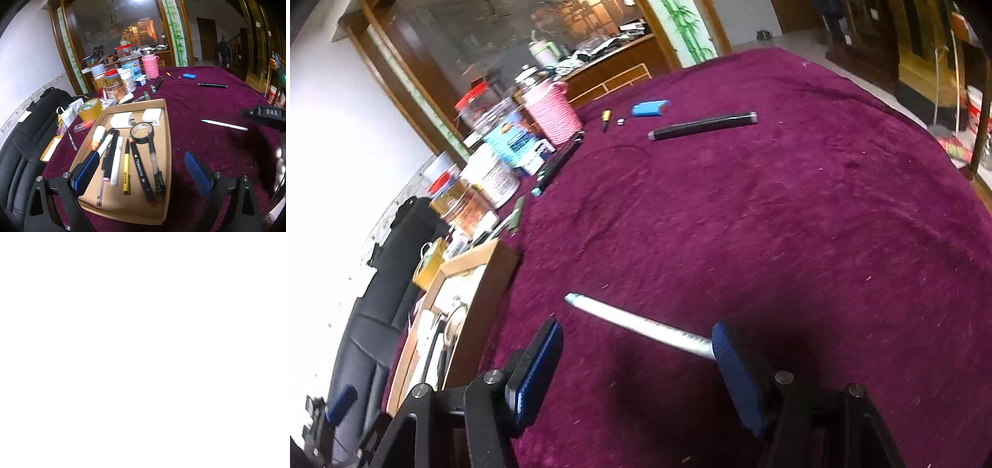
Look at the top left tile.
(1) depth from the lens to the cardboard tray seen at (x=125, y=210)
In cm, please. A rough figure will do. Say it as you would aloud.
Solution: Fourteen centimetres
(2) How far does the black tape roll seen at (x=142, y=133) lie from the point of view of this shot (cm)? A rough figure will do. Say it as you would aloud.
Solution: Twenty-seven centimetres
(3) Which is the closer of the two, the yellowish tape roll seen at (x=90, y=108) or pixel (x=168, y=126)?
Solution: Pixel (x=168, y=126)
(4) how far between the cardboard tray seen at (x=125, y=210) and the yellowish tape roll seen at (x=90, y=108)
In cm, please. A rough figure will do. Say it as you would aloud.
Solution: Thirty-four centimetres
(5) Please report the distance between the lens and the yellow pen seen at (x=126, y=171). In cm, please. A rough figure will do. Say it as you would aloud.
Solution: Nineteen centimetres
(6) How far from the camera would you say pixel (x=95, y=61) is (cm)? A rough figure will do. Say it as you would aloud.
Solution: One hundred seventeen centimetres
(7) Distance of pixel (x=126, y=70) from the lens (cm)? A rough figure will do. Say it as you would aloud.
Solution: Forty-six centimetres
